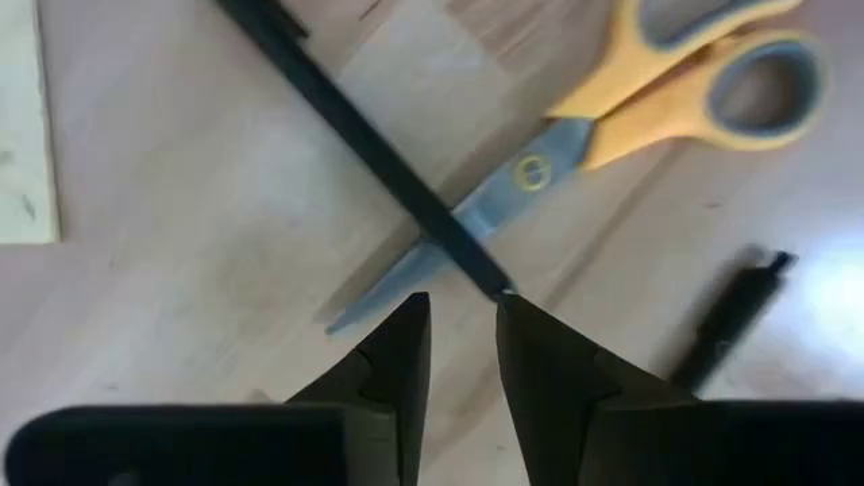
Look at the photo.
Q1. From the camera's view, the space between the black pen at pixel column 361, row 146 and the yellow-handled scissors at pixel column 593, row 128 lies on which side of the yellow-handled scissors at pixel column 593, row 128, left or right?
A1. left

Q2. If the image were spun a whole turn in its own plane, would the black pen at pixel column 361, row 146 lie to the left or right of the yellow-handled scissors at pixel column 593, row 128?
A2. left

